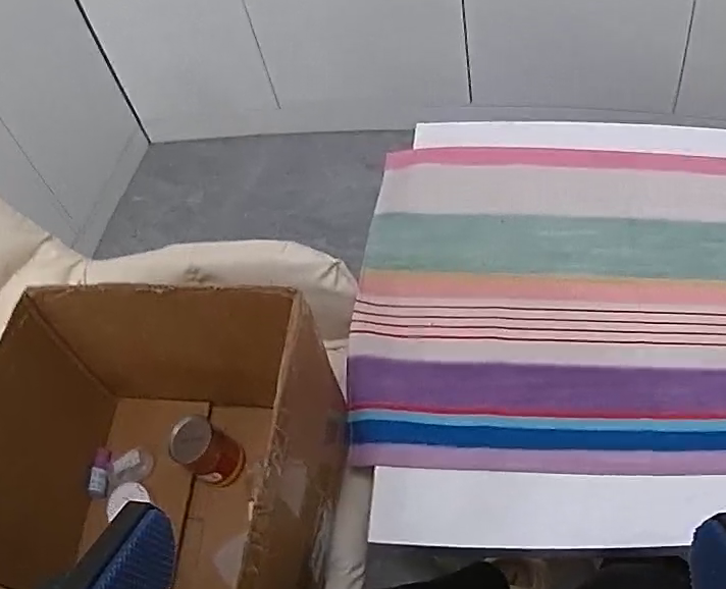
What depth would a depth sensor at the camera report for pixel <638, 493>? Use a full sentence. The estimated depth of pixel <638, 493> from the camera is 0.51 meters.
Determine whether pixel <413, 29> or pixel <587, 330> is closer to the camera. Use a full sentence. Of pixel <587, 330> and pixel <413, 29>, the one nearer the lens is pixel <587, 330>.
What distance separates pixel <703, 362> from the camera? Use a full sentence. The estimated depth of pixel <703, 362> from the camera is 0.56 meters.
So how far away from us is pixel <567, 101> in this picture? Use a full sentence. The distance from the camera to pixel <567, 101> is 1.33 meters.
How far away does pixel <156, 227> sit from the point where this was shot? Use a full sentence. Pixel <156, 227> sits 1.50 meters from the camera.
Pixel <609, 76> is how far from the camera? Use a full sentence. The distance between the lens and pixel <609, 76> is 1.24 meters.
